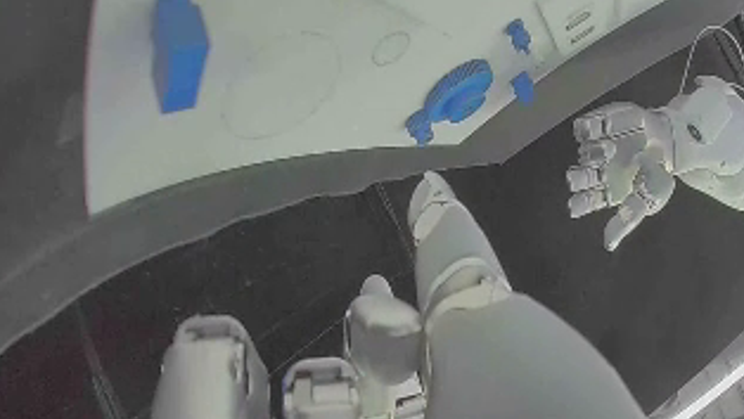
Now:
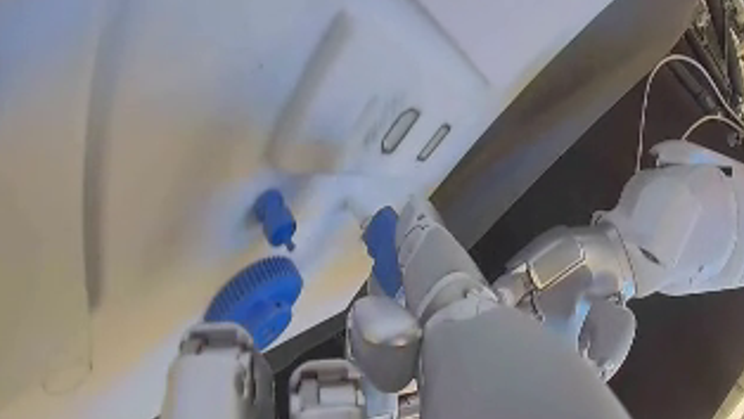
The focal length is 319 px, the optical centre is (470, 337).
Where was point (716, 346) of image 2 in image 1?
[717, 302]
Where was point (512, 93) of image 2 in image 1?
[619, 23]
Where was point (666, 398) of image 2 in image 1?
[666, 334]
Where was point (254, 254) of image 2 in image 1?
[484, 50]
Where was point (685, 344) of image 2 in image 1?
[690, 290]
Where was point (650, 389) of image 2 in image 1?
[653, 320]
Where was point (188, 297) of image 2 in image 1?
[453, 52]
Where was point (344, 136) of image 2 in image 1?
[564, 9]
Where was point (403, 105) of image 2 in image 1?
[587, 7]
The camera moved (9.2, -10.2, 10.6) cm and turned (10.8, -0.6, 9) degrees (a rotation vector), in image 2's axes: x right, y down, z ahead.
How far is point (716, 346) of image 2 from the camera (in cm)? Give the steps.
In image 1: (717, 302)
Lens distortion: too large to triangulate
Estimated depth ≈ 103.8 cm
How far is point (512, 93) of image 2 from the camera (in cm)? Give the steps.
In image 1: (619, 23)
Lens distortion: too large to triangulate
Estimated depth ≈ 19.6 cm
